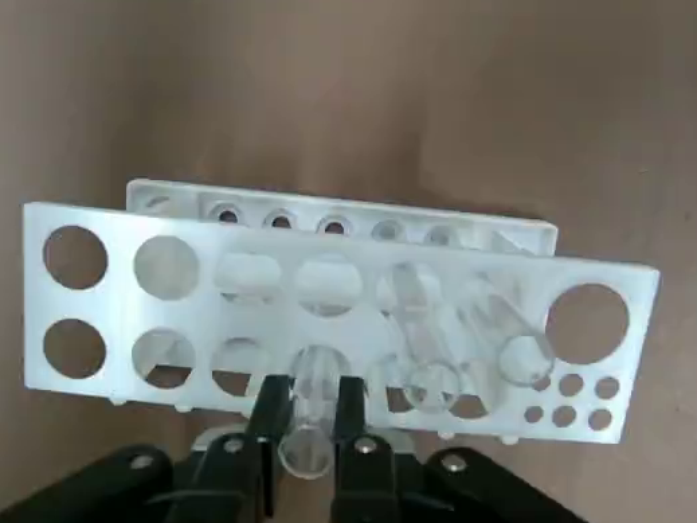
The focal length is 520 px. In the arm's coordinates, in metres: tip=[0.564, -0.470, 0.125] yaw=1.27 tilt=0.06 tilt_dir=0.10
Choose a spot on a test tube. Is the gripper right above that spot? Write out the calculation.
Test tube: at (309, 422)
Spot straight below the gripper: (315, 404)
Error right in the image: about 0.000 m
Error up in the image: about 0.007 m (measured parallel to the ground, though from here the point appears below the landing spot)
Image right, in the arm's axes = (cos(yaw), sin(yaw)) = (cos(1.27), sin(1.27)) = (0.296, 0.955)
Image up, in the arm's axes = (-sin(yaw), cos(yaw)) = (-0.955, 0.296)
Move = error right * image right + error up * image up = 0.000 * (0.296, 0.955) + 0.007 * (-0.955, 0.296) = (-0.007, 0.002) m
New position = tip + move = (0.564, -0.470) + (-0.007, 0.002) = (0.557, -0.468) m
Distance to move = sqrt((-0.007)^2 + 0.002^2) = 0.007 m
Lined up (within 0.02 m)? 0.007 < 0.02, so yes
